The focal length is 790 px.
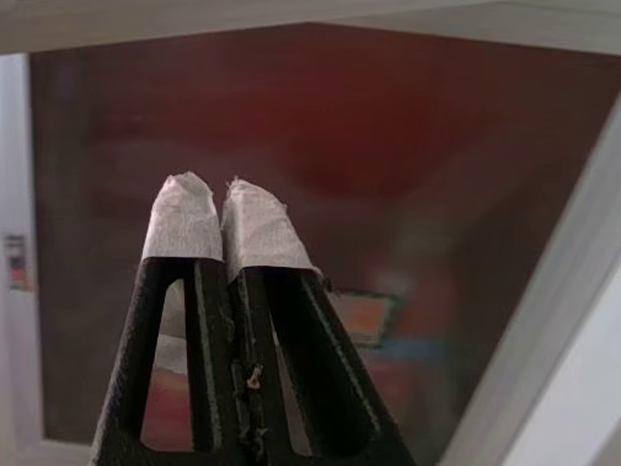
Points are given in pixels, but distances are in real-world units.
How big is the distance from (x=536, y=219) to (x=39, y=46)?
59.1 centimetres

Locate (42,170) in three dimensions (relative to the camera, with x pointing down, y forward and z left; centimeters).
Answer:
(-6.8, 82.7, 29.0)

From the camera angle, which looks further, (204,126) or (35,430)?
(35,430)

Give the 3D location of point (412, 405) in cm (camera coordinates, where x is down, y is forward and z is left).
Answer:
(22.6, 108.7, -12.6)

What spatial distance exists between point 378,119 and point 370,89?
1.41 inches

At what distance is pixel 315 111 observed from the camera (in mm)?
802

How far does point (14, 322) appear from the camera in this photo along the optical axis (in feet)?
3.15

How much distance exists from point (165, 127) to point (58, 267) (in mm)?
239

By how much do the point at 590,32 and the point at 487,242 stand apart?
24.9 centimetres

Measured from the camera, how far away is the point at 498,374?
104.1 cm

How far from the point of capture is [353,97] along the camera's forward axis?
2.606 feet

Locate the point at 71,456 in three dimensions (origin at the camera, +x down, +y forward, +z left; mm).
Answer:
(335, 1141, 355)

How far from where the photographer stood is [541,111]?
812mm

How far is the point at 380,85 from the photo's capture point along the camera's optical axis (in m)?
0.79

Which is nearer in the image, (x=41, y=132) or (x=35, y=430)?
(x=41, y=132)

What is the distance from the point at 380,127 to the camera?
0.82 m

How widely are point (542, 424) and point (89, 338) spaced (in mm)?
578

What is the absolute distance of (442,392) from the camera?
1072mm

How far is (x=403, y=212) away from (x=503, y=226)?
0.11m

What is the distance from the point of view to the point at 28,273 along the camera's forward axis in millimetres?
911
